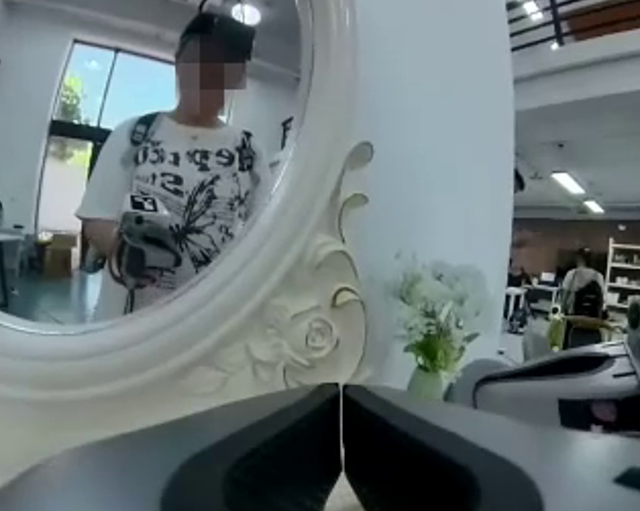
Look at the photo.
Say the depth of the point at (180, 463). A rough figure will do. around 6 centimetres
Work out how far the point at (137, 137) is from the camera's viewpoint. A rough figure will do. around 26 centimetres
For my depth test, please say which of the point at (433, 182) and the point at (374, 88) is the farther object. the point at (433, 182)
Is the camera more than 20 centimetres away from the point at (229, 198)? yes
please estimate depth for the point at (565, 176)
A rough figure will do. around 360 centimetres
